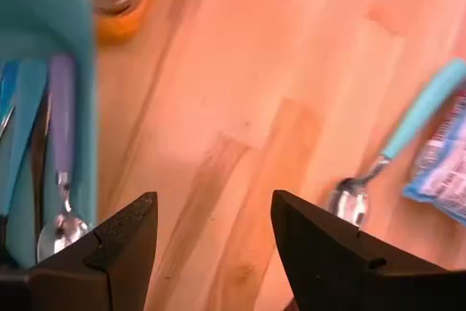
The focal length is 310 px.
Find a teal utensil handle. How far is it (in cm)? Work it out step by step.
Pixel: (451, 75)
Opposite edges: (383, 154), (463, 60)
Span in the image = sqrt((463 - 383)^2 + (154 - 60)^2) = 123 px
Actual span: about 10.3 cm
Distance from the camera = focal length * actual span / span in the image = 310 * 10.3 / 123 = 26.0 cm
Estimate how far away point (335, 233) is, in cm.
7.3
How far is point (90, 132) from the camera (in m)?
0.23
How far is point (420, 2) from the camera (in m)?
0.27
